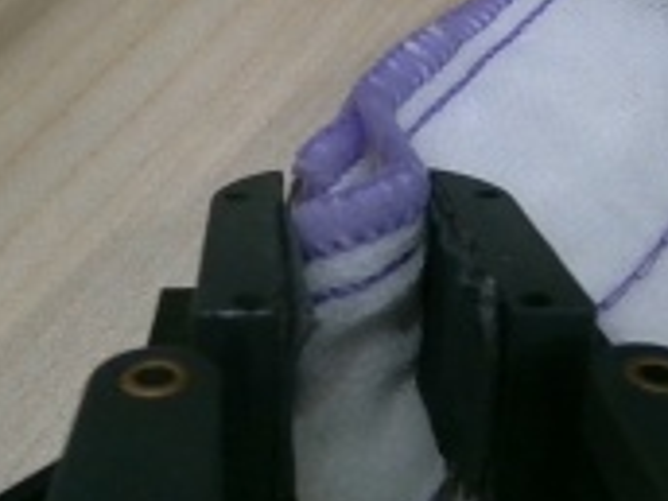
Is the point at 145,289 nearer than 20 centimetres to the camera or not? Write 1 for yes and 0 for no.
1
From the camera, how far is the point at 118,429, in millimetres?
61 millimetres from the camera.
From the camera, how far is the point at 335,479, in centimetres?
Looks like 8.8 centimetres.
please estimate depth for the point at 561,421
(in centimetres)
Roughly 7.2 centimetres from the viewpoint.
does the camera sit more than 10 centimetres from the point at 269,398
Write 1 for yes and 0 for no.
0
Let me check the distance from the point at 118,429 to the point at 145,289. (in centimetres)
5.5 centimetres
